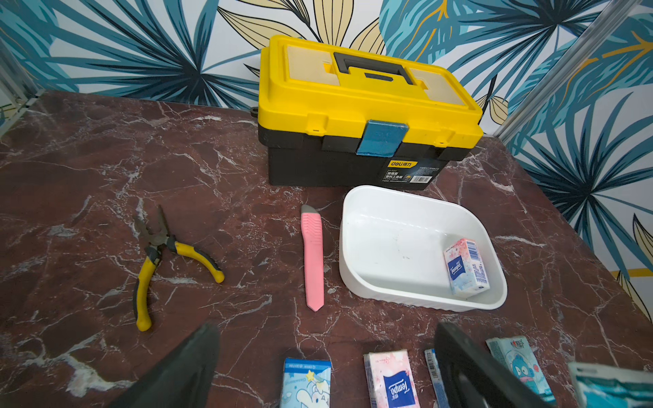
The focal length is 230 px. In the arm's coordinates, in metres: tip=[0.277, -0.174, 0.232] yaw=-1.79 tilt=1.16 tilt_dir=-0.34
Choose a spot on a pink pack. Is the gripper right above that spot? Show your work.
Pink pack: pixel (466, 269)
Going straight down, the gripper lands at: (276, 374)
Gap right in the picture ≈ 0.266 m
Gap up in the picture ≈ 0.125 m
Picture right, in the arm's axes = (cos(yaw), sin(yaw)) = (cos(-1.79), sin(-1.79)) = (-0.217, -0.976)
Picture up, in the arm's axes = (-sin(yaw), cos(yaw)) = (0.976, -0.217)
Move = gap right * picture right + gap up * picture up = 0.266 * (-0.217, -0.976) + 0.125 * (0.976, -0.217) = (0.064, -0.287) m
New position = tip + move = (0.277, -0.174) + (0.064, -0.287) = (0.341, -0.461) m
Length of the move = sqrt(0.064^2 + (-0.287)^2) = 0.294 m
Lined up (within 0.02 m)? 0.294 >= 0.02, so no
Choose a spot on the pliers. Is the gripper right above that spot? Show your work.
Pliers: pixel (159, 247)
Going straight down, the gripper lands at: (276, 374)
Gap right in the picture ≈ -0.173 m
Gap up in the picture ≈ 0.128 m
Picture right, in the arm's axes = (cos(yaw), sin(yaw)) = (cos(-1.79), sin(-1.79)) = (-0.217, -0.976)
Picture up, in the arm's axes = (-sin(yaw), cos(yaw)) = (0.976, -0.217)
Move = gap right * picture right + gap up * picture up = -0.173 * (-0.217, -0.976) + 0.128 * (0.976, -0.217) = (0.162, 0.141) m
New position = tip + move = (0.277, -0.174) + (0.162, 0.141) = (0.439, -0.033) m
Length of the move = sqrt(0.162^2 + 0.141^2) = 0.215 m
Lined up (within 0.02 m)? 0.215 >= 0.02, so no
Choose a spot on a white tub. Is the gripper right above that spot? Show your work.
White tub: pixel (388, 247)
Going straight down, the gripper lands at: (276, 374)
Gap right in the picture ≈ 0.167 m
Gap up in the picture ≈ 0.169 m
Picture right, in the arm's axes = (cos(yaw), sin(yaw)) = (cos(-1.79), sin(-1.79)) = (-0.217, -0.976)
Picture up, in the arm's axes = (-sin(yaw), cos(yaw)) = (0.976, -0.217)
Move = gap right * picture right + gap up * picture up = 0.167 * (-0.217, -0.976) + 0.169 * (0.976, -0.217) = (0.129, -0.200) m
New position = tip + move = (0.277, -0.174) + (0.129, -0.200) = (0.406, -0.374) m
Length of the move = sqrt(0.129^2 + (-0.200)^2) = 0.238 m
Lined up (within 0.02 m)? 0.238 >= 0.02, so no
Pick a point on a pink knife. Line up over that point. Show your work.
Pink knife: pixel (313, 257)
Going straight down, the gripper lands at: (276, 374)
Gap right in the picture ≈ 0.036 m
Gap up in the picture ≈ 0.135 m
Picture right, in the arm's axes = (cos(yaw), sin(yaw)) = (cos(-1.79), sin(-1.79)) = (-0.217, -0.976)
Picture up, in the arm's axes = (-sin(yaw), cos(yaw)) = (0.976, -0.217)
Move = gap right * picture right + gap up * picture up = 0.036 * (-0.217, -0.976) + 0.135 * (0.976, -0.217) = (0.124, -0.064) m
New position = tip + move = (0.277, -0.174) + (0.124, -0.064) = (0.401, -0.238) m
Length of the move = sqrt(0.124^2 + (-0.064)^2) = 0.140 m
Lined up before the move (within 0.02 m)? 0.140 >= 0.02, so no
